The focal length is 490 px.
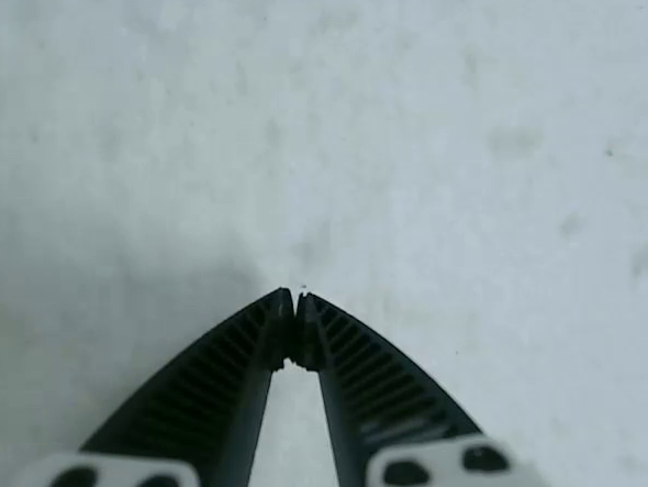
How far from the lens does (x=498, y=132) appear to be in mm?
190

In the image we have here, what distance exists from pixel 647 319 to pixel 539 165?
0.083 m

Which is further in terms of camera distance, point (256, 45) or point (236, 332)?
point (256, 45)

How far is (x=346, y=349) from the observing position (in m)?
0.106

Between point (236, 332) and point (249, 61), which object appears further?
point (249, 61)

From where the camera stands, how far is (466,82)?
0.186 meters

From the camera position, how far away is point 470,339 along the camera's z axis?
18.6cm

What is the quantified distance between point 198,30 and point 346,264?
0.090 m

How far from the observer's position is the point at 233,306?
0.524ft

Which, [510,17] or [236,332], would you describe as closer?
[236,332]

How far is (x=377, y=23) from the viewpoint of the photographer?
177mm

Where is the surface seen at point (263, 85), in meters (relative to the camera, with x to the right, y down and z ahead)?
(-0.020, -0.052, 0.165)

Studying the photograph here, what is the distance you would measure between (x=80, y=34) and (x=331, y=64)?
0.255 feet

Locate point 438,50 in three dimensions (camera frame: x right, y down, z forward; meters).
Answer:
(0.042, -0.072, 0.184)

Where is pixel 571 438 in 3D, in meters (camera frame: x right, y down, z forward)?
(0.100, 0.079, 0.198)

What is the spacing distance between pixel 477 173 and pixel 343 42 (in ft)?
0.225

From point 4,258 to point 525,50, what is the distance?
19.4 cm

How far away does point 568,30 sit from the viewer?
0.199 m

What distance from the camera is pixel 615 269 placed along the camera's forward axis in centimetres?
20.5

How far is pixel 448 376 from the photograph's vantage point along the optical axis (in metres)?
0.183

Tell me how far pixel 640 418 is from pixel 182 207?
206 mm
